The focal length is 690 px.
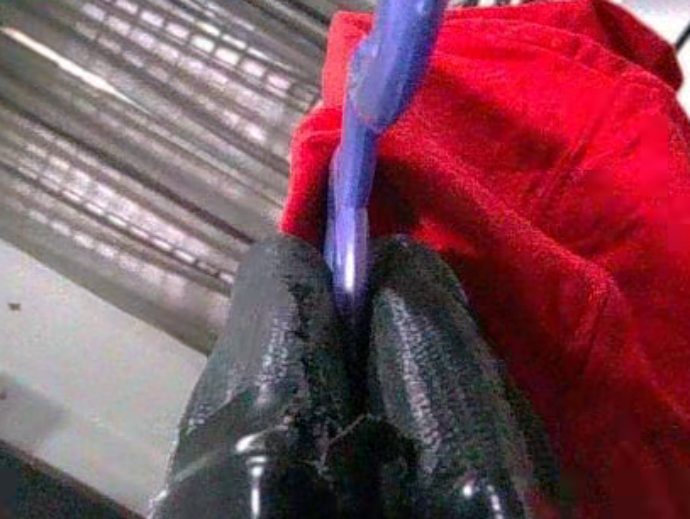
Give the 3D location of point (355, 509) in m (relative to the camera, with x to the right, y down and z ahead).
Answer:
(0.001, 0.022, 0.062)

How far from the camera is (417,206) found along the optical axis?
106 millimetres

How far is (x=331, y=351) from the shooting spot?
0.229 feet

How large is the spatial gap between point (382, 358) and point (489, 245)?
0.041 meters

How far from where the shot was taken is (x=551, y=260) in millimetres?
106

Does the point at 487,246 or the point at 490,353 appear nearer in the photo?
the point at 490,353

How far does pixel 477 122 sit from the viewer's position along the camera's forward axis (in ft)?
0.418

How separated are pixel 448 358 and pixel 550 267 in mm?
43

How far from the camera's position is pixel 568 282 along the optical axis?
10.5cm

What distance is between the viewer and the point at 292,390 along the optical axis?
62mm

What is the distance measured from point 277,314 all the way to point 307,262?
12 mm

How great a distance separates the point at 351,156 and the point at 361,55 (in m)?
0.017

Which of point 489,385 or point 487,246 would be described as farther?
point 487,246

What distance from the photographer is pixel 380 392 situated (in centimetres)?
6.9

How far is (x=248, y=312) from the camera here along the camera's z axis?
7.3 centimetres

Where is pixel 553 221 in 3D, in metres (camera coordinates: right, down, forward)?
(0.037, -0.007, 0.126)

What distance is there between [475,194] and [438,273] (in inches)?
1.16

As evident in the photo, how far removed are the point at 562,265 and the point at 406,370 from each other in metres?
0.047

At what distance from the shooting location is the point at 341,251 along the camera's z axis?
8.3cm

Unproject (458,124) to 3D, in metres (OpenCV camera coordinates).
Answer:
(0.021, -0.025, 0.127)
